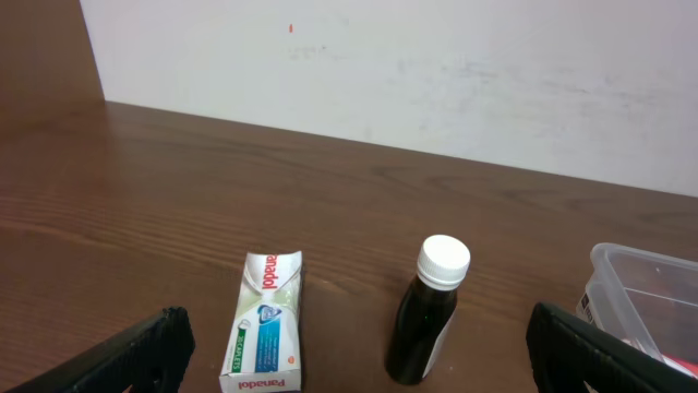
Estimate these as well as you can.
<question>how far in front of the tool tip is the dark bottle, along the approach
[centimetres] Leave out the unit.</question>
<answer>9.8</answer>
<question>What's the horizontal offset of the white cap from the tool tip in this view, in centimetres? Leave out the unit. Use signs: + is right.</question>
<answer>+5.6</answer>
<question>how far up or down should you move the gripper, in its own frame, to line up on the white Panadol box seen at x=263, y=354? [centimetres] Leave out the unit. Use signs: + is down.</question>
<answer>+12.3</answer>
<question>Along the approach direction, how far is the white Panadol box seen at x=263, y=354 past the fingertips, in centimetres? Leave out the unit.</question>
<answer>9.3</answer>
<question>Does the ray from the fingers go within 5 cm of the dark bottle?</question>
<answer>no</answer>
